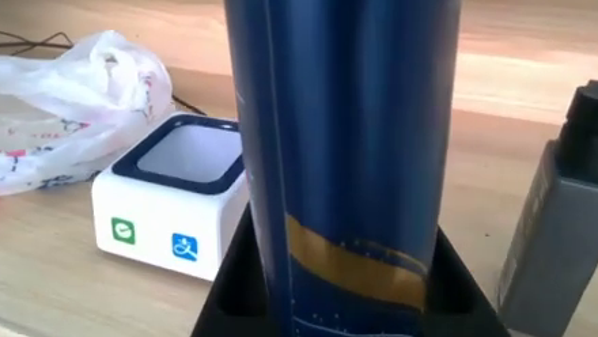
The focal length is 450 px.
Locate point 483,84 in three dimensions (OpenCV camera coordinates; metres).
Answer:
(0.242, -0.109, 0.584)

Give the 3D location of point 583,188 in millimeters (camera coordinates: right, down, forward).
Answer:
(150, 10, 230)

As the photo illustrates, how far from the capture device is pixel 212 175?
0.315 metres

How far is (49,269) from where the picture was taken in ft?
1.089

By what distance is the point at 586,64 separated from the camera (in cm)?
53.8

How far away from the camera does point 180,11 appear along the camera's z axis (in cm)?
70.6

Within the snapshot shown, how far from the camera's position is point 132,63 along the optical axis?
52.2cm

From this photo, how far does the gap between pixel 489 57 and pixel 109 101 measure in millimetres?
475

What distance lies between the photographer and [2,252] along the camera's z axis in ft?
1.135

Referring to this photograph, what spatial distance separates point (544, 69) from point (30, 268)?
0.592 meters

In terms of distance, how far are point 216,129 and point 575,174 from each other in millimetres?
252

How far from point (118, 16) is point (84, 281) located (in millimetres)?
556

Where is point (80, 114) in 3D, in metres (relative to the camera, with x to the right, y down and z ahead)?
(-0.261, -0.064, 0.532)

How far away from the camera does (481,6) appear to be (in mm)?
554

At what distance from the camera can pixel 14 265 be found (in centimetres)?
33.3

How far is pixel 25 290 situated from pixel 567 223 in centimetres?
35.8

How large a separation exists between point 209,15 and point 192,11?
3.1cm

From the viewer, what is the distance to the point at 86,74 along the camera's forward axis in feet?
1.784
